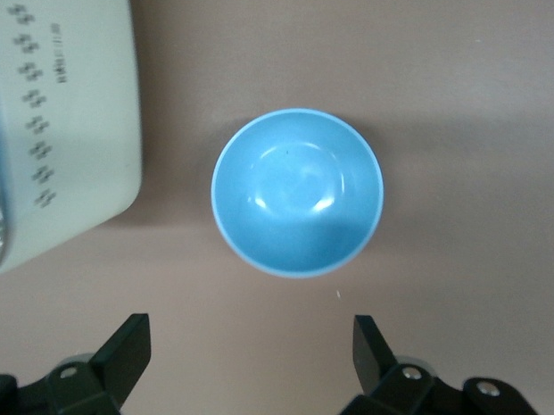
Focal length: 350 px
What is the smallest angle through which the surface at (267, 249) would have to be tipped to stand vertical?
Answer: Approx. 26°
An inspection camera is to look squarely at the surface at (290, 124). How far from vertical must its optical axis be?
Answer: Approx. 55°
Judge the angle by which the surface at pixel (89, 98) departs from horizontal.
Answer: Approx. 89°
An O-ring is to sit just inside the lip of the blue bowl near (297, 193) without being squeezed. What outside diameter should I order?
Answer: Approx. 124 millimeters
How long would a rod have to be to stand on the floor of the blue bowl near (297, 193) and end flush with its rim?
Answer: Approx. 45 millimeters
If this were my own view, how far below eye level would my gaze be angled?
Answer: Approx. 76°
